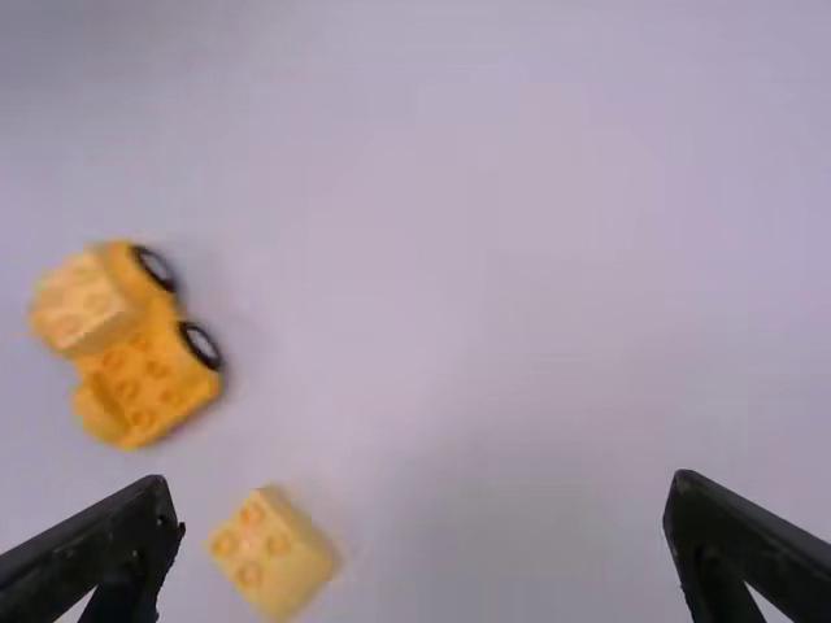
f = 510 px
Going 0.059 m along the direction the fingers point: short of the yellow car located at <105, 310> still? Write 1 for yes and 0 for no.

1

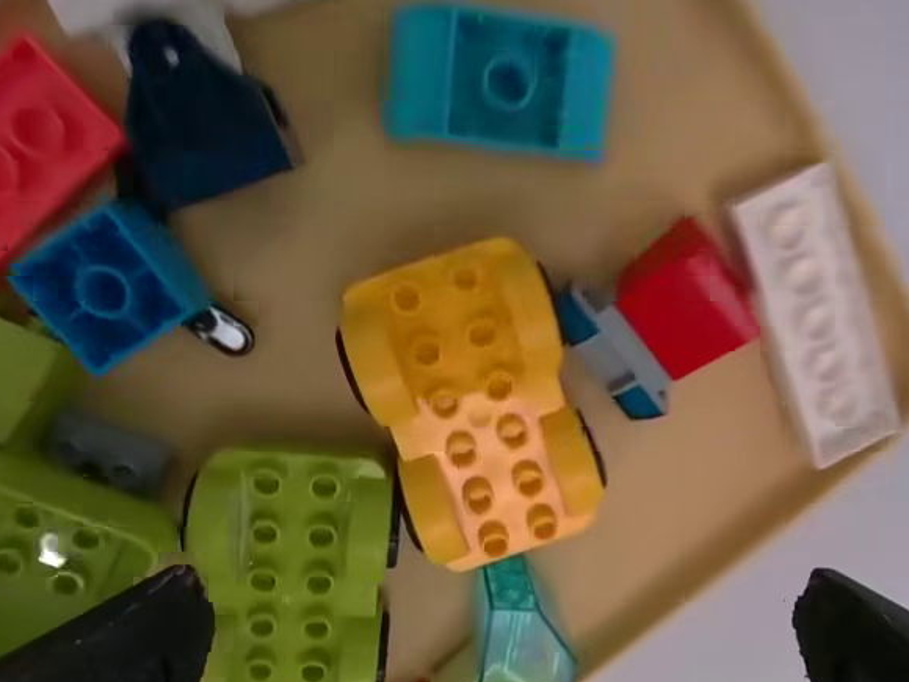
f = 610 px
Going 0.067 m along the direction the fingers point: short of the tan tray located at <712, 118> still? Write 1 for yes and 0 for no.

1

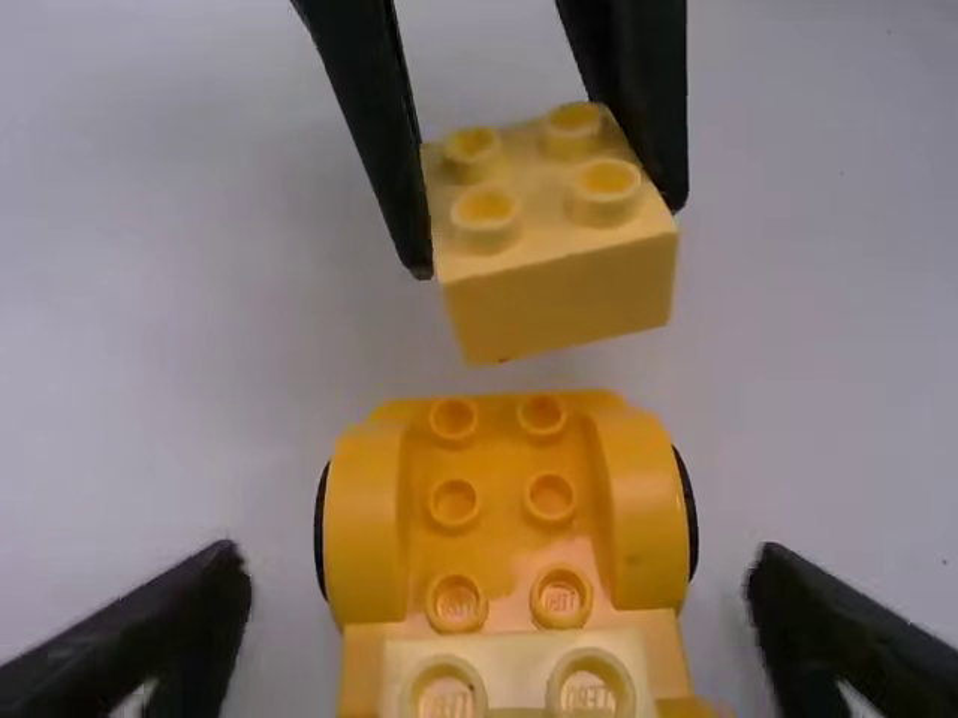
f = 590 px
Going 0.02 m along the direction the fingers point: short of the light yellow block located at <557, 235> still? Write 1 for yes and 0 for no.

0

